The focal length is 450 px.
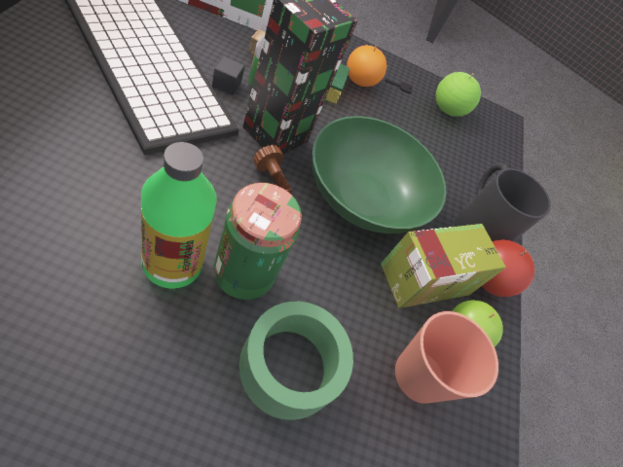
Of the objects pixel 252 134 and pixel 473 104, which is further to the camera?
pixel 473 104

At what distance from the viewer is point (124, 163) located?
0.547m

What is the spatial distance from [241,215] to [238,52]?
0.428 meters

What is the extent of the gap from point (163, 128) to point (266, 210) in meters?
0.243

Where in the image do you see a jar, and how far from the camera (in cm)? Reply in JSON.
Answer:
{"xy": [256, 239], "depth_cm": 40.0}

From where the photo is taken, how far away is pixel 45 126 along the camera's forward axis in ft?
1.779

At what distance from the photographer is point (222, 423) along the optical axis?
0.424 meters

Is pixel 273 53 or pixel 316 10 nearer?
pixel 316 10

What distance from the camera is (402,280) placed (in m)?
0.539

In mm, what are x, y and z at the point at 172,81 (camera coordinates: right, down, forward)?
(-192, -210, 626)

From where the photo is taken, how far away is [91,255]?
1.555 feet

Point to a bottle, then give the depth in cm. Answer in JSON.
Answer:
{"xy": [176, 218], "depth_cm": 38.1}

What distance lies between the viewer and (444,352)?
1.674ft

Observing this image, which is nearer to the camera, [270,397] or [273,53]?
[270,397]

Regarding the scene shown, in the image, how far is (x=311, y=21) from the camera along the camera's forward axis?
0.475m

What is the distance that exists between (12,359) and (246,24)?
611 millimetres

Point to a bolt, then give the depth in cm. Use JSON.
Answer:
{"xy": [271, 164], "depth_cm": 58.2}

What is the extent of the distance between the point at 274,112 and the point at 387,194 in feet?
0.651

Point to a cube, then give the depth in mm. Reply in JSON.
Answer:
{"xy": [228, 75], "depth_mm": 641}

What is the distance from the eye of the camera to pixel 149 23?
673mm

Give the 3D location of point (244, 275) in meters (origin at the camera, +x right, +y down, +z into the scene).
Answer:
(-0.066, 0.042, 0.449)
